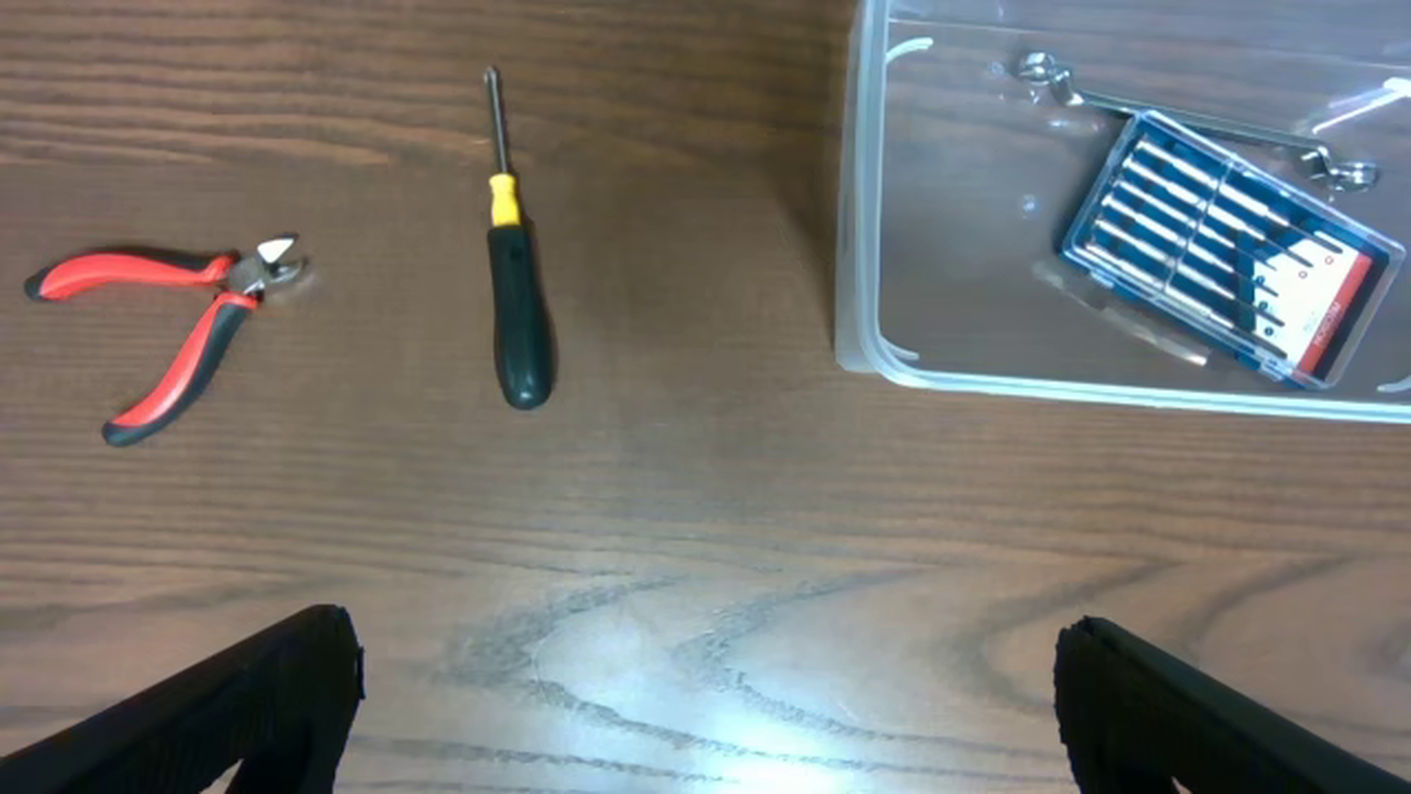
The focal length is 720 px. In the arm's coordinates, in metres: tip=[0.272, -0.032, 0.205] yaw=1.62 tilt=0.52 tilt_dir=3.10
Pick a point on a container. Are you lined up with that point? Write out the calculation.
Container: pixel (973, 312)
Spot straight below the gripper: (681, 508)
Error right in the picture ≈ 0.129 m
Error up in the picture ≈ 0.088 m
Picture right, in the arm's axes = (cos(yaw), sin(yaw)) = (cos(1.62), sin(1.62)) = (-0.049, 0.999)
Picture up, in the arm's axes = (-sin(yaw), cos(yaw)) = (-0.999, -0.049)
Move = error right · picture right + error up · picture up = 0.129 · (-0.049, 0.999) + 0.088 · (-0.999, -0.049) = (-0.094, 0.125) m
New position = tip + move = (0.272, -0.032) + (-0.094, 0.125) = (0.178, 0.093) m
Length of the move = √((-0.094)² + 0.125²) = 0.156 m
Lined up (within 0.02 m)? 0.156 ≥ 0.02, so no
